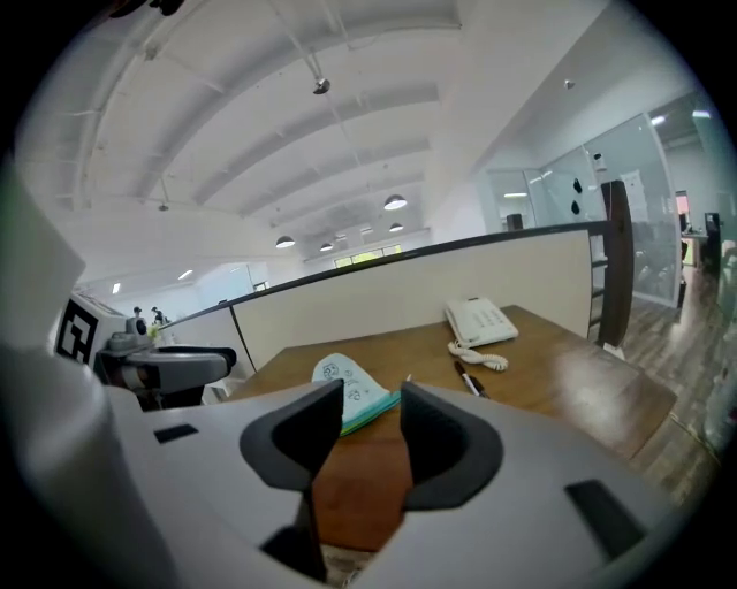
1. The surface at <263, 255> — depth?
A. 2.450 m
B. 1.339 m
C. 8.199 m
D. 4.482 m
D. 4.482 m
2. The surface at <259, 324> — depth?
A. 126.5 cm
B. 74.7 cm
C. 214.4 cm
B. 74.7 cm
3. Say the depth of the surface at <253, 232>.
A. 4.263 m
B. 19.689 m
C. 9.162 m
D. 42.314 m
A. 4.263 m
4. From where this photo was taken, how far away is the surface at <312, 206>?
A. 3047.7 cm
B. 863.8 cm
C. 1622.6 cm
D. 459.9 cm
D. 459.9 cm
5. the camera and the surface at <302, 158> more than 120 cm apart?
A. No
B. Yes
B. Yes
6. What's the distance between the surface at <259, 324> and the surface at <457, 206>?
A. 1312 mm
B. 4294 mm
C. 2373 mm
B. 4294 mm
